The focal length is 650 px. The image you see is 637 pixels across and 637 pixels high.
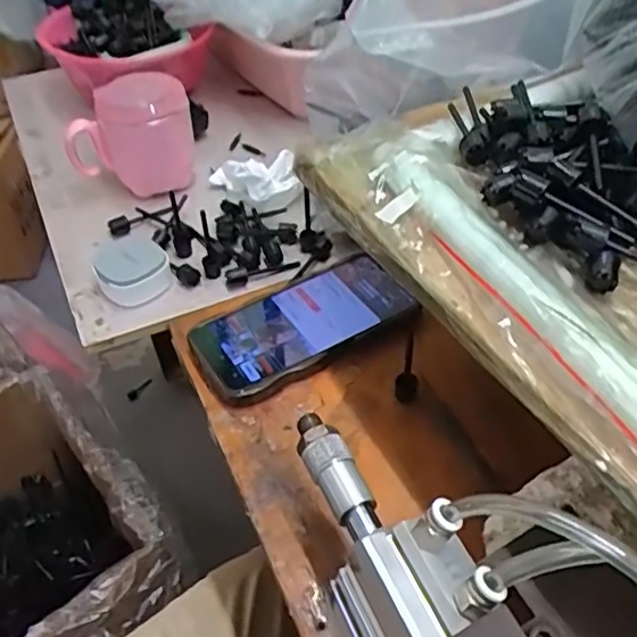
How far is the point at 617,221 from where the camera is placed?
32.9cm

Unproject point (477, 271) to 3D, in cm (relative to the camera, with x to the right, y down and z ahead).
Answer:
(7.8, -2.3, 31.8)

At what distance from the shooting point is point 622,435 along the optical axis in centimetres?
24.8

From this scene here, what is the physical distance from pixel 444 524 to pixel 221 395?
0.213 meters

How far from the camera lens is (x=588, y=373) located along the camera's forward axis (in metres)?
0.263

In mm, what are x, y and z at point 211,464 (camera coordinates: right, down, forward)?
(-225, 306, 1360)

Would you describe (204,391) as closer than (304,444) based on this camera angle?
No

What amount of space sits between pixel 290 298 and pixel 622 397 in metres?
0.282

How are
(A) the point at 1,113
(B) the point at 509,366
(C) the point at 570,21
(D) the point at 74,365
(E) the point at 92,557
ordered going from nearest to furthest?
(B) the point at 509,366, (C) the point at 570,21, (E) the point at 92,557, (D) the point at 74,365, (A) the point at 1,113

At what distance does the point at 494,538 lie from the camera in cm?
26.4

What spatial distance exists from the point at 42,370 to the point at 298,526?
0.550 meters

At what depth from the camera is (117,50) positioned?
2.161ft

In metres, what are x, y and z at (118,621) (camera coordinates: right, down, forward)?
(-0.188, 0.286, 0.612)

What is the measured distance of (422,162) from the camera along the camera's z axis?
366 millimetres

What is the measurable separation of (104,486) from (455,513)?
53.6 centimetres

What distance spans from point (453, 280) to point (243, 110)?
0.484 metres

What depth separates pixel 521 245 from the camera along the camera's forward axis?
328mm

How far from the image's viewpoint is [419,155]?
37.0 centimetres

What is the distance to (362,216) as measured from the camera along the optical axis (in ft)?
1.199

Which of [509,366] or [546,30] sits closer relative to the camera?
[509,366]

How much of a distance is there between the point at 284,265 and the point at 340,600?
12.06 inches

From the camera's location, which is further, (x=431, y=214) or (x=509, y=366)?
(x=431, y=214)

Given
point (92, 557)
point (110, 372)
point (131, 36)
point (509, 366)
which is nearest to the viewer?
point (509, 366)
